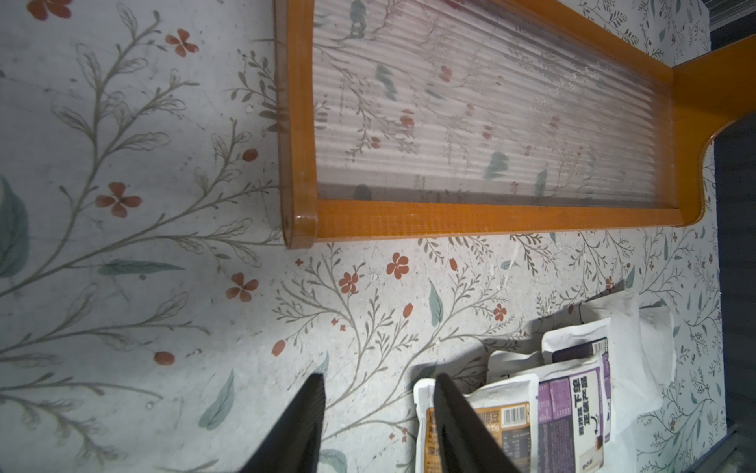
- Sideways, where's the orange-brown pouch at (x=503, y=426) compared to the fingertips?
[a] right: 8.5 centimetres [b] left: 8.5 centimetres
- a
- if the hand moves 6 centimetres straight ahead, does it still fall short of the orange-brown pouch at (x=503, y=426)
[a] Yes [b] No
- b
